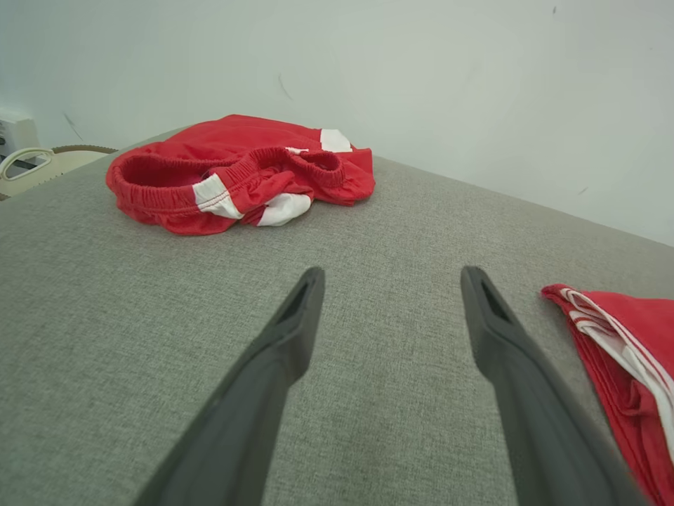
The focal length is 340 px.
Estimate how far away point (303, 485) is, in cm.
14.0
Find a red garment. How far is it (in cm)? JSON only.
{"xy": [243, 167], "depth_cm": 23.3}
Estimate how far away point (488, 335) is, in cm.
7.9
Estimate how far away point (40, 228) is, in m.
0.22
